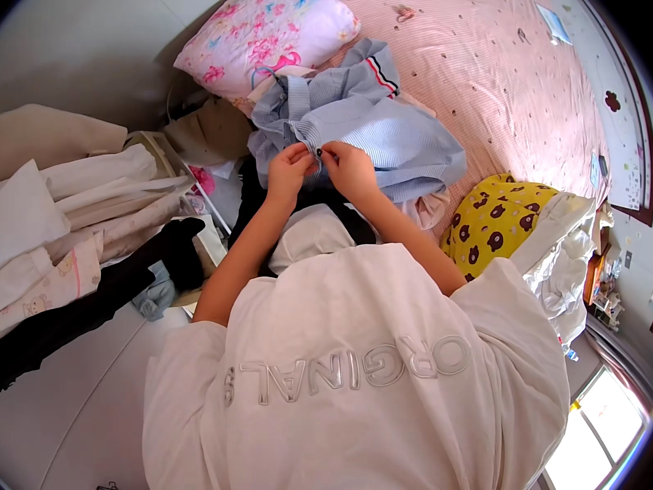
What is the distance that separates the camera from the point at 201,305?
31.8cm

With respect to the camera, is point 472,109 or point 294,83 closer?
point 294,83

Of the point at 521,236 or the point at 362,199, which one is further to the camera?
the point at 521,236

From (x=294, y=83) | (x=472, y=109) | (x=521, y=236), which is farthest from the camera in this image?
(x=472, y=109)

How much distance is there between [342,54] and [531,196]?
23.49 inches

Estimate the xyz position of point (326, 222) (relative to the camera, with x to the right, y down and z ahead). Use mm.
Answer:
(1, -33, 362)

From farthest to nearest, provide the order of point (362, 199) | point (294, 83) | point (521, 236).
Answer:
1. point (294, 83)
2. point (521, 236)
3. point (362, 199)

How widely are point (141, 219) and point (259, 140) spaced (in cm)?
33.5

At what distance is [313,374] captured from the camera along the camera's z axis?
16.5 centimetres

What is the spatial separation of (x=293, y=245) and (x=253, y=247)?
0.182 ft

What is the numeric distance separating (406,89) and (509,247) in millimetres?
487

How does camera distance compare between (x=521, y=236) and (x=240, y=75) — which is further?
(x=240, y=75)

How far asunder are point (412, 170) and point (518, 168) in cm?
58.0

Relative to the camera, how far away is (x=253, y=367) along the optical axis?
0.164 meters

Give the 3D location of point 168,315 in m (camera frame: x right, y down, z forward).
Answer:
(-0.570, 0.255, 0.751)

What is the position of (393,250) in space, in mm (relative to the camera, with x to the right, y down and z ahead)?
(67, 5, 244)

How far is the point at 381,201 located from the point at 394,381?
9.60 inches

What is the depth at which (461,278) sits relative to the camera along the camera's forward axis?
0.348 m

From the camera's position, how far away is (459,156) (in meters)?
0.489

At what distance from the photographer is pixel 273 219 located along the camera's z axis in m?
0.352

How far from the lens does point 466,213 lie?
0.633 m

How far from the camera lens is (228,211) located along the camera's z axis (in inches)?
43.96

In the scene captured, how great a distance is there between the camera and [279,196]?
35.3 cm
